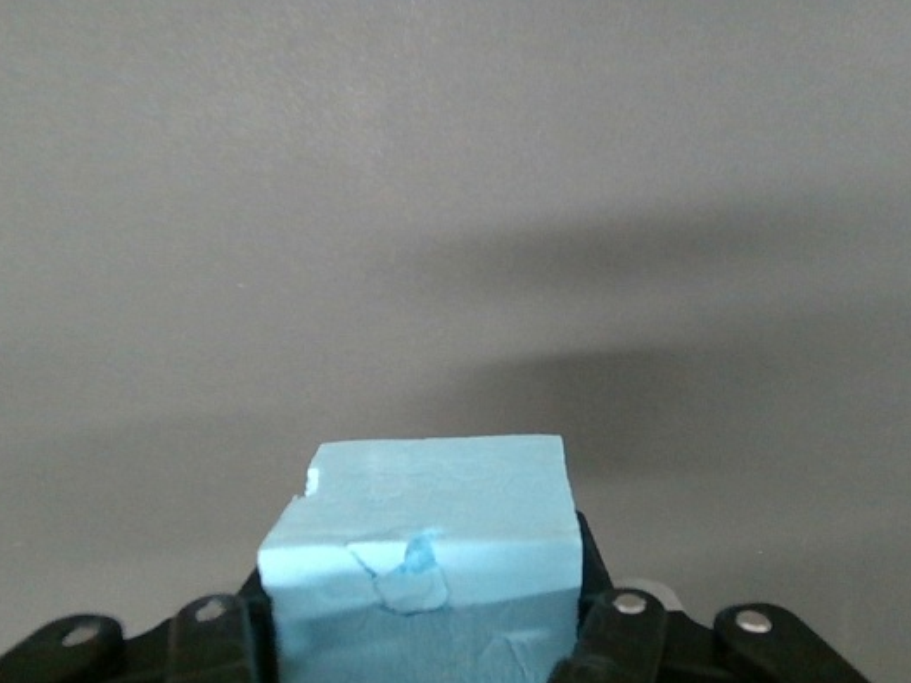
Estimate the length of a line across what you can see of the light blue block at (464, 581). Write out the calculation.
Actual size ≈ 5.8 cm
Opposite edges: (263, 581), (579, 581)
Size in the image = 579 − 263 = 316 px
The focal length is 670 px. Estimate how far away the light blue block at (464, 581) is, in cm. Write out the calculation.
Distance = focal length × actual size / size in the image = 670 × 5.8 / 316 = 12.3 cm
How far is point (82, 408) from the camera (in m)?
0.33
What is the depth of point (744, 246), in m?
0.31
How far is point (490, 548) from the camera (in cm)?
11.8
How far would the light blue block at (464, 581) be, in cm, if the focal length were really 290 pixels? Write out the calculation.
Distance = focal length × actual size / size in the image = 290 × 5.8 / 316 = 5.3 cm
